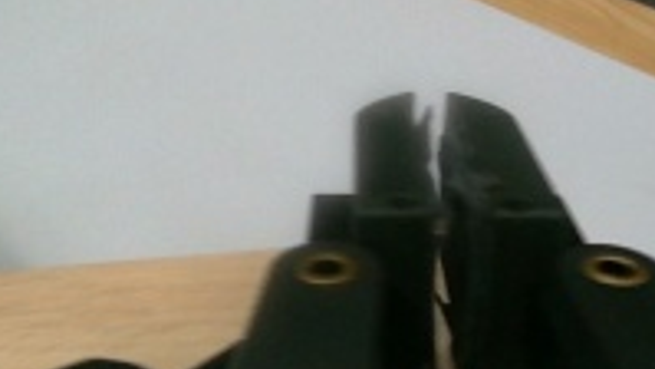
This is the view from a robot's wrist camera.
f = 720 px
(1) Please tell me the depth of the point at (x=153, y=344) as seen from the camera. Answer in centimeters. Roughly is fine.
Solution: The depth is 10 centimeters.
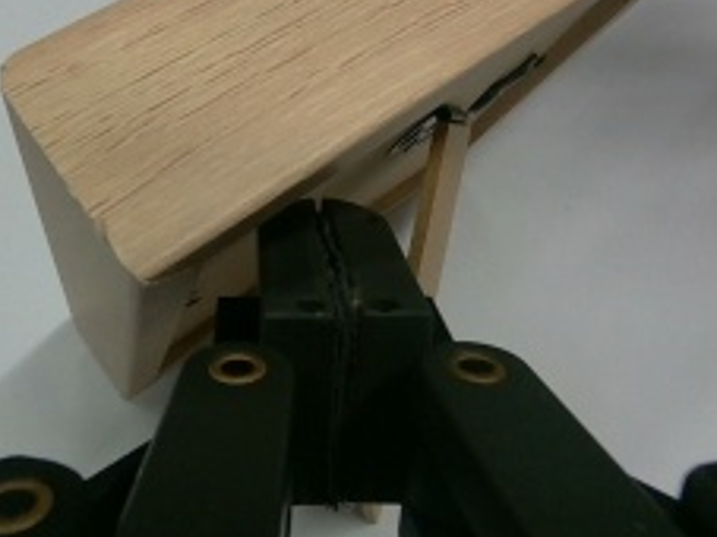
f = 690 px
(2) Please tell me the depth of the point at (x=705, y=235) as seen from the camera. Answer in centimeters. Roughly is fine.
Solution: The depth is 21 centimeters.
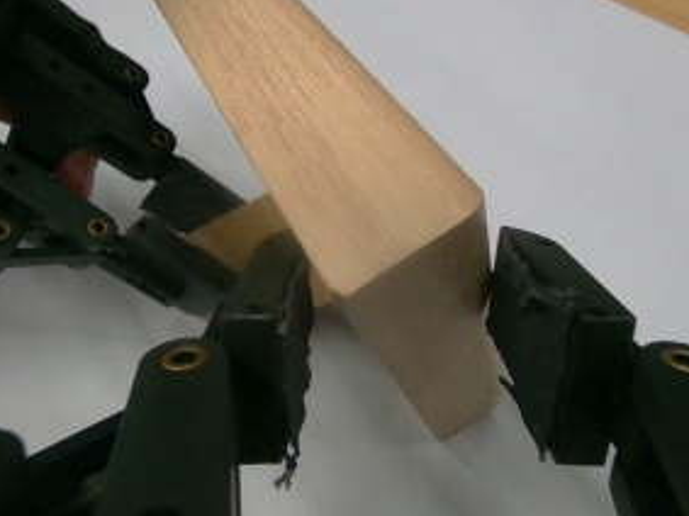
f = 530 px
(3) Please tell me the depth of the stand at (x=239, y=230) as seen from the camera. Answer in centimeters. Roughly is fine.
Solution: The depth is 17 centimeters.
